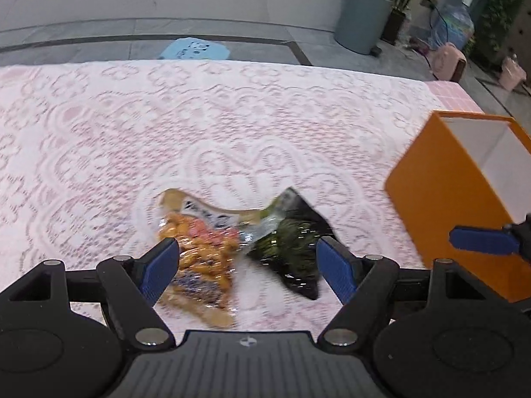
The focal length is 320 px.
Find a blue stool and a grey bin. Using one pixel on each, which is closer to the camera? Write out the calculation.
Blue stool: pixel (195, 50), depth ~ 100.0 cm
Grey bin: pixel (362, 9), depth ~ 145.0 cm
Comparison: 100.0 < 145.0
Closer: blue stool
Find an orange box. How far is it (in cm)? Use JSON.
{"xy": [457, 189], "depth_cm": 25.5}
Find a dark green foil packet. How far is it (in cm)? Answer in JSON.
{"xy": [294, 241], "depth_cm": 25.9}
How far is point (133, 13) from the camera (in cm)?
140.7
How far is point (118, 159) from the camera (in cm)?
31.5
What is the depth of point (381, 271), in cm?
9.2
